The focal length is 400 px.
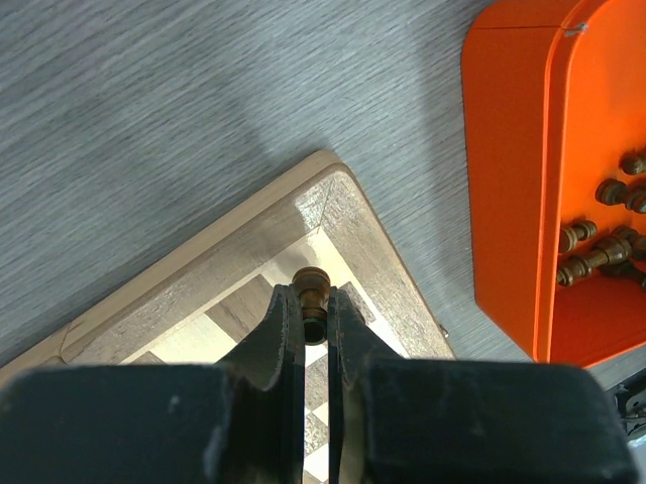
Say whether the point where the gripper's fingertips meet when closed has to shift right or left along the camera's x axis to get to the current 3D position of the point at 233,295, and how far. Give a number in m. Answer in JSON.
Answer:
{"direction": "left", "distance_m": 0.036}

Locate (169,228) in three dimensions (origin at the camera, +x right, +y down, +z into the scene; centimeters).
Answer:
(-6.9, -0.7, 17.6)

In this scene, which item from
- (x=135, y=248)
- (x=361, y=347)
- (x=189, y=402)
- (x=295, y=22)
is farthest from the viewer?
(x=135, y=248)

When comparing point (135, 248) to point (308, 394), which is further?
point (308, 394)

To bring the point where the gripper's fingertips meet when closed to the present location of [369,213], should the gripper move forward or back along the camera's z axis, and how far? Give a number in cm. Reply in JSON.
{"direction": "forward", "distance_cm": 2.4}

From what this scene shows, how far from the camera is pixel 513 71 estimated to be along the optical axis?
0.15 m

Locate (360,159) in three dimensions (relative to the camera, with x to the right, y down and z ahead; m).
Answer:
(0.017, -0.040, 0.186)

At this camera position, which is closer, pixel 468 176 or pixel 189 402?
pixel 189 402

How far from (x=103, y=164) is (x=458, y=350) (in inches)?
9.33

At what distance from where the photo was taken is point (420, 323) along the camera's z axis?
8.36 inches

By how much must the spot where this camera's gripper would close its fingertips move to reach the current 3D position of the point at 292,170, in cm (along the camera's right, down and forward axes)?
(-1.1, -5.1, 2.7)

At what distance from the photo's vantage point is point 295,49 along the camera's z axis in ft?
0.52

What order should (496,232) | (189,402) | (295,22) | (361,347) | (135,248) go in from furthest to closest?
(496,232)
(135,248)
(295,22)
(361,347)
(189,402)

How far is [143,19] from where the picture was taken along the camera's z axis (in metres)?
0.14

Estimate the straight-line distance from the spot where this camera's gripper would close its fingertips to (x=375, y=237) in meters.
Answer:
0.05

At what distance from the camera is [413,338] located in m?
0.22

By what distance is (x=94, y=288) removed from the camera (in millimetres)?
180

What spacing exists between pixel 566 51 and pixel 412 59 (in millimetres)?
62

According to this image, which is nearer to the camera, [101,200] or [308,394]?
[101,200]

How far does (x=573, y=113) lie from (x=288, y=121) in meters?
0.15

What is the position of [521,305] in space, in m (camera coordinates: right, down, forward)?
(0.101, 0.031, 0.202)

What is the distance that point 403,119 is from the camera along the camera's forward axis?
0.18 metres

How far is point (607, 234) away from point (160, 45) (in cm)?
27.5

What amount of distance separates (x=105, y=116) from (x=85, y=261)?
65mm

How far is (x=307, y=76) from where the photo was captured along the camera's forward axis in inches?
6.41

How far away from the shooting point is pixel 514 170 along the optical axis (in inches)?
6.70

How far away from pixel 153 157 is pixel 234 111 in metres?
0.04
